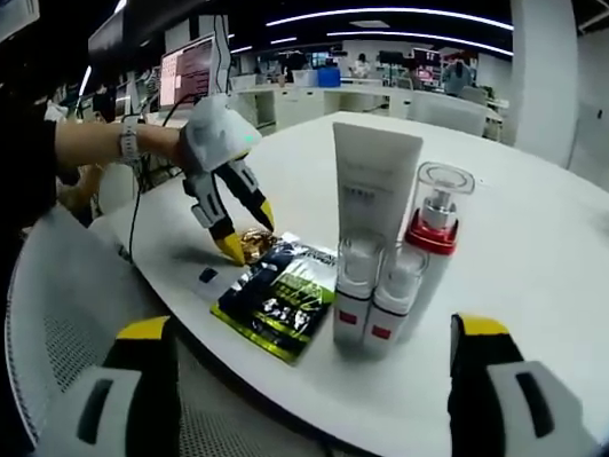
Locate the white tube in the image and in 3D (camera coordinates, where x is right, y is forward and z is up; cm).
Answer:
(374,184), at (4.5, 14.8, 2.8)

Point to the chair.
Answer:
[55, 317]

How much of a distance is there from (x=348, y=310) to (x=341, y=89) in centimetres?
269.9

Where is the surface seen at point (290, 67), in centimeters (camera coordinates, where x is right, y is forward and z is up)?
(-26.8, 338.3, 269.0)

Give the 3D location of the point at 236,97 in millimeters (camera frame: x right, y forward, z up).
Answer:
(-1042, 3131, 1933)

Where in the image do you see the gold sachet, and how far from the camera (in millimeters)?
[255,244], 339 millimeters

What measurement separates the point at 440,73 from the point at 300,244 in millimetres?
4790

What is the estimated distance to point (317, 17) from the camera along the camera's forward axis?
147.74 inches

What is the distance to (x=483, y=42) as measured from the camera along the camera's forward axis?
2703mm

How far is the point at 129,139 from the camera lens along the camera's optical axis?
0.705 ft

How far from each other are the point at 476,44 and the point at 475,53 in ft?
0.729

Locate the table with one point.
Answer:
(523, 283)

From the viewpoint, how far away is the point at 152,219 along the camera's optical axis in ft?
1.368

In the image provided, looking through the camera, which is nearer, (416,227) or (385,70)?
(416,227)

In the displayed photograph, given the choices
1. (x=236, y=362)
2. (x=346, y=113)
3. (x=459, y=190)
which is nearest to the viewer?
(x=459, y=190)

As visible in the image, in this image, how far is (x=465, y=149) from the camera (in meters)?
0.660

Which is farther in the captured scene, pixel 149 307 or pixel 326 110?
pixel 326 110

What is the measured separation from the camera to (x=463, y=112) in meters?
0.916

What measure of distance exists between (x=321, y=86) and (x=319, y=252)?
2896mm

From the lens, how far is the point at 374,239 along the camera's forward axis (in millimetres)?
156

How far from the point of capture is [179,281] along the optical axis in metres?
0.289
